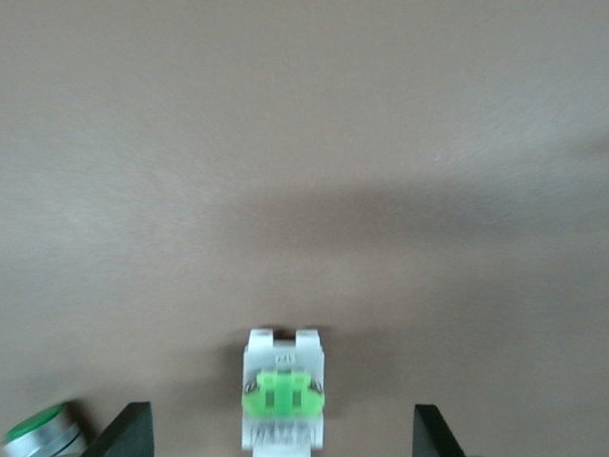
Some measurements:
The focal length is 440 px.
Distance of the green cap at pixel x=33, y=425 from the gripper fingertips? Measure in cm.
11.6

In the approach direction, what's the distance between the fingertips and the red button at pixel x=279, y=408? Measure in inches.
1.2

